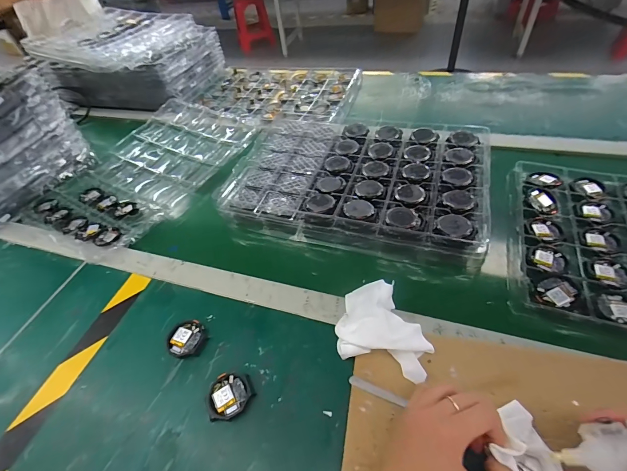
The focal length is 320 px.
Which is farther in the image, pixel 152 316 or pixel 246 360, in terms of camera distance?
pixel 152 316

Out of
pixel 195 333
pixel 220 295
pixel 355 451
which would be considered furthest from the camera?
pixel 220 295

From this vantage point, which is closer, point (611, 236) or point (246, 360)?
point (246, 360)

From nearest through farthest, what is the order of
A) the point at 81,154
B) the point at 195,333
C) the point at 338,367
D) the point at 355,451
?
the point at 355,451, the point at 338,367, the point at 195,333, the point at 81,154

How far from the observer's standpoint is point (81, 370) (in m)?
0.418

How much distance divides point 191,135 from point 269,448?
2.249 feet

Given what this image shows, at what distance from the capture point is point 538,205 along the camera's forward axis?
507 mm

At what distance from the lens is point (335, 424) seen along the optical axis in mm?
342

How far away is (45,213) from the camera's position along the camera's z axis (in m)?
0.640

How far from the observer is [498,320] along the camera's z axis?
43.1 cm

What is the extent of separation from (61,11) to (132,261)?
63.00 inches

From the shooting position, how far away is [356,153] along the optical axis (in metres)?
0.607

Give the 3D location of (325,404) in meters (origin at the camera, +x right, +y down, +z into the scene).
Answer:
(0.013, 0.189, 0.356)

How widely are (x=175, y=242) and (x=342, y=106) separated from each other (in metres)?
0.503

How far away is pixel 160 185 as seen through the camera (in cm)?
68.0

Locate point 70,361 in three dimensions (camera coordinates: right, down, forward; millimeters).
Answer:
(-327, 170, 428)

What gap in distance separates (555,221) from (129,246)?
68.9 cm

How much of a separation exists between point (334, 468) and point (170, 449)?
0.588 ft

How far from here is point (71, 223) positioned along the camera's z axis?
1.996ft

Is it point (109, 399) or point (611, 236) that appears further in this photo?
point (611, 236)

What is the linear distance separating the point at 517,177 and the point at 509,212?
0.264ft

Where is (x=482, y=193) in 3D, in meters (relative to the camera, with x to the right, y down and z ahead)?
(0.263, -0.066, 0.495)

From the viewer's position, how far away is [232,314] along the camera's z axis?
0.446 m
